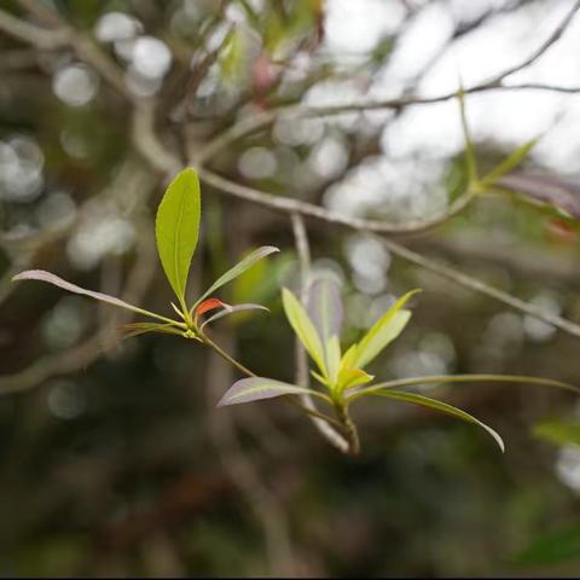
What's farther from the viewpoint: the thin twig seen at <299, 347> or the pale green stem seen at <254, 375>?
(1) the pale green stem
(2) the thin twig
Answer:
2
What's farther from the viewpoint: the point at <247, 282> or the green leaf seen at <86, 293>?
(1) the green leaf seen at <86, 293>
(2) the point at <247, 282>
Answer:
2
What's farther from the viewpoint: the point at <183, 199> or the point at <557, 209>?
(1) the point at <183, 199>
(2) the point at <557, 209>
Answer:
2
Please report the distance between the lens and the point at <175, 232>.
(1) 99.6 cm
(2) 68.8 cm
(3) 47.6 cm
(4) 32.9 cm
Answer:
3
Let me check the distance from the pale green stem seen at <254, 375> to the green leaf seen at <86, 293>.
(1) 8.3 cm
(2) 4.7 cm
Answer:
1
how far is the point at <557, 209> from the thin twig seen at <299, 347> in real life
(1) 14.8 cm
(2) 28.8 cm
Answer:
1
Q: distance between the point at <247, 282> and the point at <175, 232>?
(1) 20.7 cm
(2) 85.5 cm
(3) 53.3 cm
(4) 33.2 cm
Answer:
4
